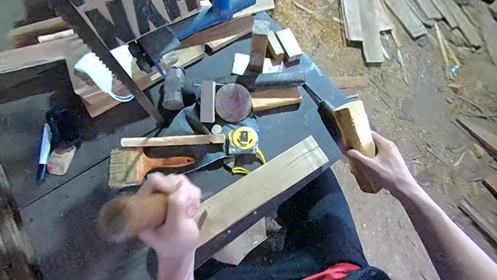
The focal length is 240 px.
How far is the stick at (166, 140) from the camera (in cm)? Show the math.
Edges: (120, 142), (225, 138)
Physical size parallel to the image plane ≈ 24.7 cm
Size in the image = sqrt((225 - 120)^2 + (142 - 138)^2) = 105 px
Depth = focal length * physical size / size in the image = 240 * 24.7 / 105 = 56.5 cm
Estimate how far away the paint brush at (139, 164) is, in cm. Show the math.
Edges: (109, 163), (195, 161)
Physical size parallel to the image plane ≈ 19.7 cm
Size in the image = sqrt((195 - 109)^2 + (163 - 161)^2) = 86 px
Depth = focal length * physical size / size in the image = 240 * 19.7 / 86 = 55.0 cm
